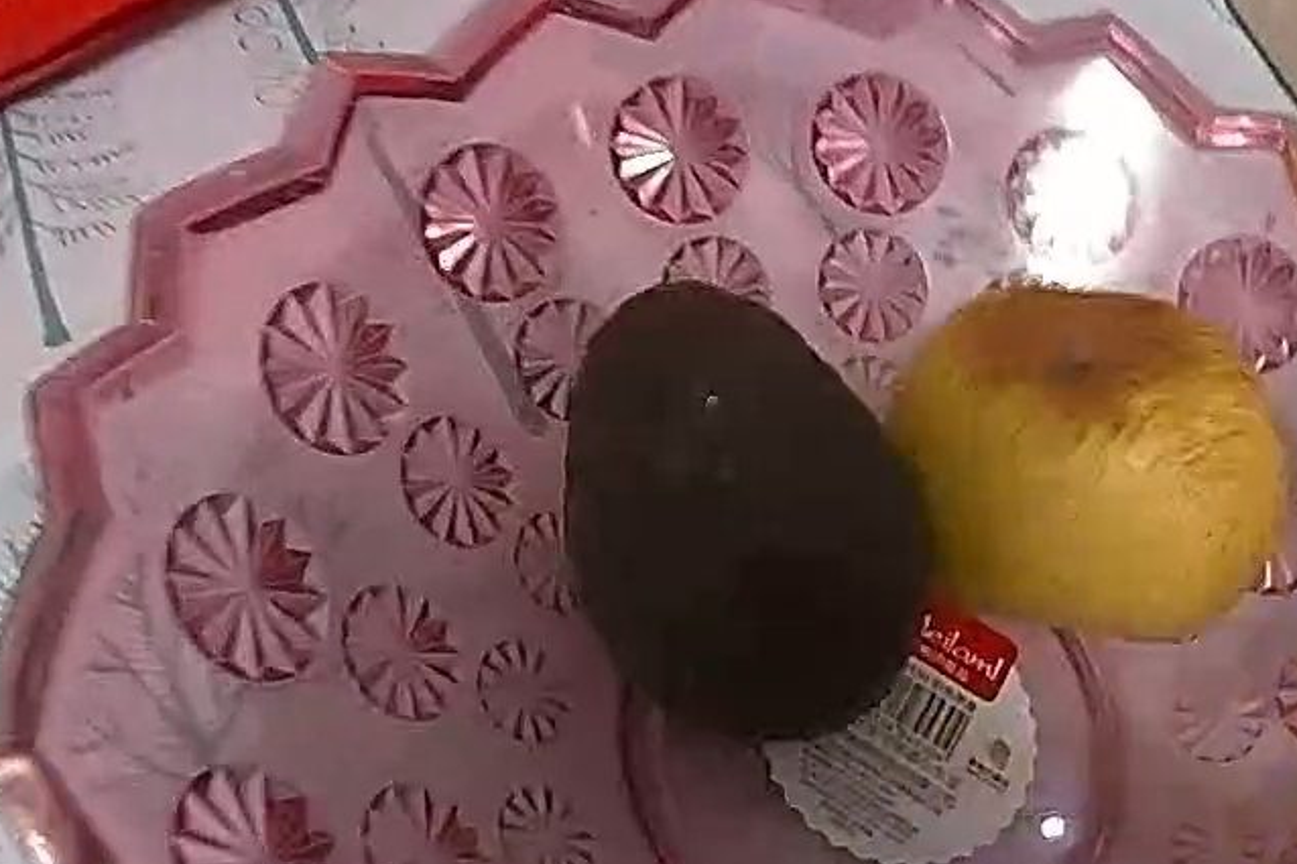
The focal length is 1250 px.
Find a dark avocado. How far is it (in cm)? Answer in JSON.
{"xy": [745, 513], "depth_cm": 18.3}
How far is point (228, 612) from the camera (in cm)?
17.8
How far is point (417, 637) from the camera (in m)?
0.203
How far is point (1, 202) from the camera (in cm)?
28.5
